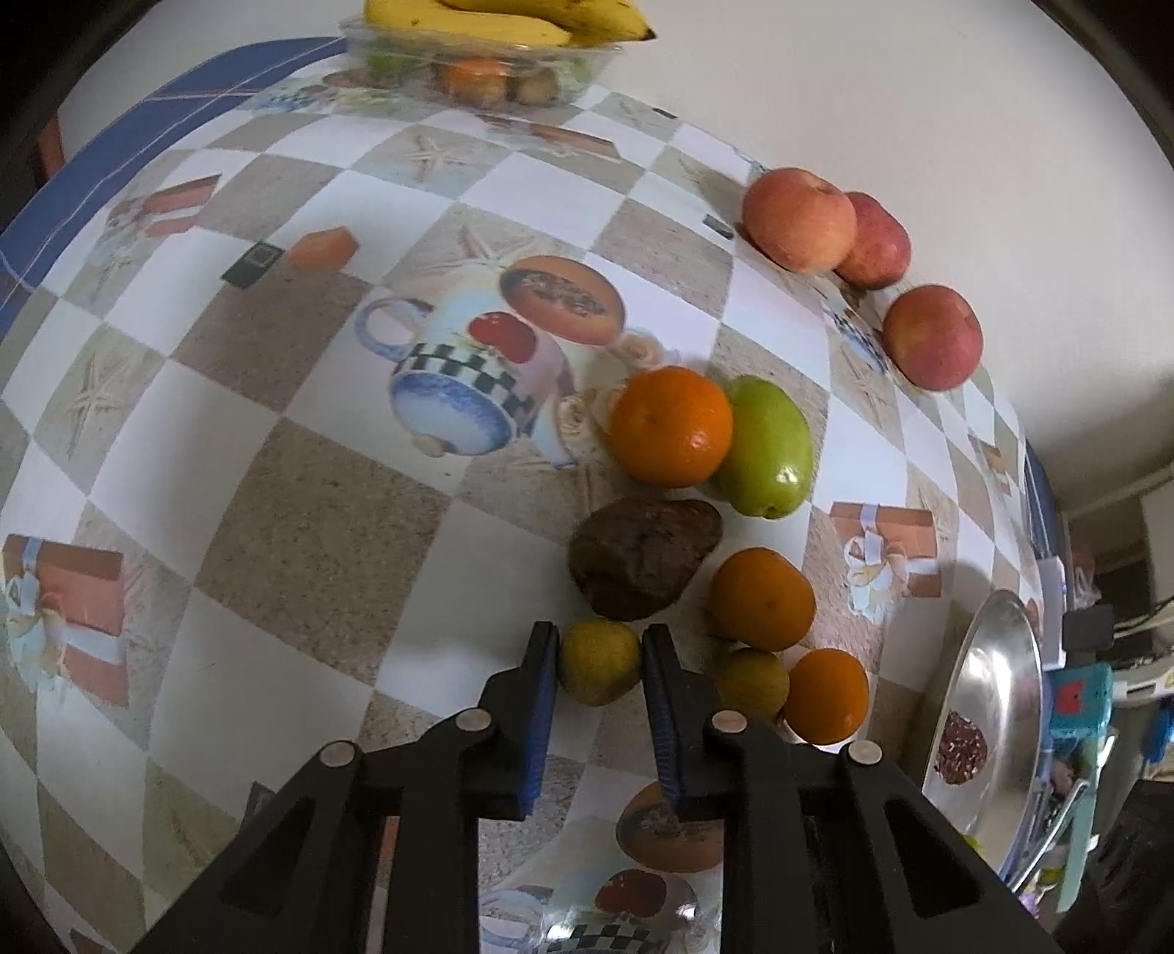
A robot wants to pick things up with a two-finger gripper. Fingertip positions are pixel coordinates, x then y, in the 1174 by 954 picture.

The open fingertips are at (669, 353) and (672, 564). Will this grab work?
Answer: Yes

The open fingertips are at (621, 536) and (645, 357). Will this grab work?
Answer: No

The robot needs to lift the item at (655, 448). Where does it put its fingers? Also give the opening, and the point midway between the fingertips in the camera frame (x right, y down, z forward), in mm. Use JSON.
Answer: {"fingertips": [[704, 528], [717, 370]], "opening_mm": 67, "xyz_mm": [43, -27, 159]}

